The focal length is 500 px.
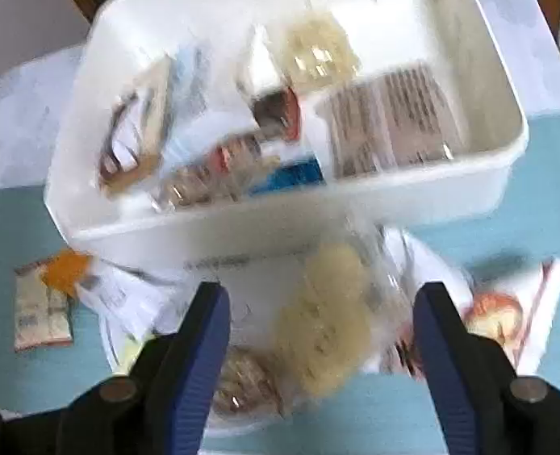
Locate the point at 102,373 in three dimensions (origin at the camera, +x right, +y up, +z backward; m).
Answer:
(-0.135, -0.113, -0.349)

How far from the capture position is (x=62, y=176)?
335mm

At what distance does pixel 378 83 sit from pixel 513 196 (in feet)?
0.391

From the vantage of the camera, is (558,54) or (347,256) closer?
(347,256)

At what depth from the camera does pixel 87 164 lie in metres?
0.365

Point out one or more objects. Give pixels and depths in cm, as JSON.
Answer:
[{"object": "pale cracker bag", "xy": [323, 321], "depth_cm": 26.5}, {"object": "red packet", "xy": [497, 310], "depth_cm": 22.8}, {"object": "white bin", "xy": [319, 212], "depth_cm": 27.8}]

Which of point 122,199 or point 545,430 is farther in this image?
point 122,199

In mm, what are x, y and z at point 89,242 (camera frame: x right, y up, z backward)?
(-125, -12, -308)

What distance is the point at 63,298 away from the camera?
1.238 feet

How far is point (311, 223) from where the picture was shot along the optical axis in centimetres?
29.3

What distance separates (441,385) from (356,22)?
0.382 metres

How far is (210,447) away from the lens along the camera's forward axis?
0.301 m

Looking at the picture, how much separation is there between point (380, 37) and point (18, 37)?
1202 millimetres

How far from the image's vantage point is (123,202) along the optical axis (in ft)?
1.307

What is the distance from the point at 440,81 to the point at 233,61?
0.164m

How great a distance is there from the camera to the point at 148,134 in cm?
36.5

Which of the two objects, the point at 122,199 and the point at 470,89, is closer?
the point at 470,89

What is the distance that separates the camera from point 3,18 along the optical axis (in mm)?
1118
